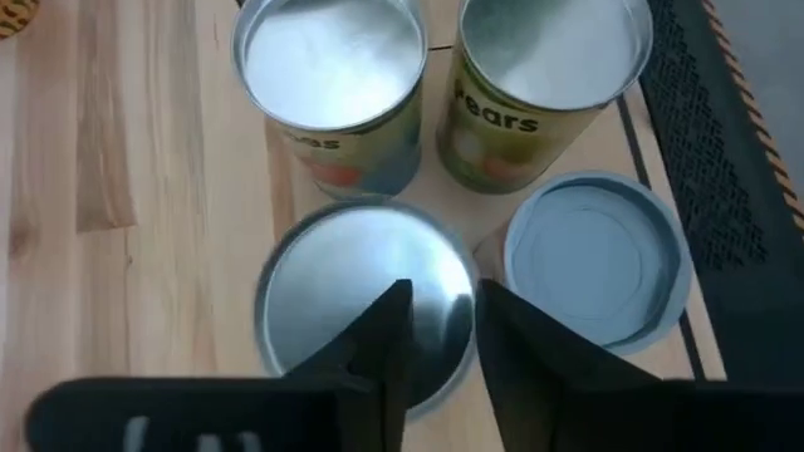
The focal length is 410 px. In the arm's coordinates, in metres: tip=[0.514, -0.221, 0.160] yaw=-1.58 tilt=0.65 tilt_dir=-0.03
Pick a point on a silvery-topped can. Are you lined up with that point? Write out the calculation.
Silvery-topped can: pixel (358, 283)
Where the gripper would land, going straight down: (446, 300)
Gap right in the picture ≈ -0.024 m
Gap up in the picture ≈ 0.005 m
Picture right, in the arm's axes = (cos(yaw), sin(yaw)) = (cos(-1.58), sin(-1.58)) = (-0.009, -1.000)
Picture up, in the arm's axes = (-sin(yaw), cos(yaw)) = (1.000, -0.009)
Move = gap right * picture right + gap up * picture up = -0.024 * (-0.009, -1.000) + 0.005 * (1.000, -0.009) = (0.005, 0.024) m
Target = tip + move = (0.514, -0.221) + (0.005, 0.024) = (0.519, -0.197) m
Length of the move = sqrt(0.005^2 + 0.024^2) = 0.025 m
Lined up (within 0.02 m)? 0.025 >= 0.02, so no
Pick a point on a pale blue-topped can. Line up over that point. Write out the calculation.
Pale blue-topped can: pixel (597, 256)
Where the gripper would land, going straight down: (446, 300)
Gap right in the picture ≈ 0.056 m
Gap up in the picture ≈ 0.019 m
Picture right, in the arm's axes = (cos(yaw), sin(yaw)) = (cos(-1.58), sin(-1.58)) = (-0.009, -1.000)
Picture up, in the arm's axes = (-sin(yaw), cos(yaw)) = (1.000, -0.009)
Move = gap right * picture right + gap up * picture up = 0.056 * (-0.009, -1.000) + 0.019 * (1.000, -0.009) = (0.018, -0.056) m
Target = tip + move = (0.514, -0.221) + (0.018, -0.056) = (0.532, -0.277) m
Length of the move = sqrt(0.018^2 + (-0.056)^2) = 0.059 m
Lined up already (within 0.02 m)? 0.059 >= 0.02, so no
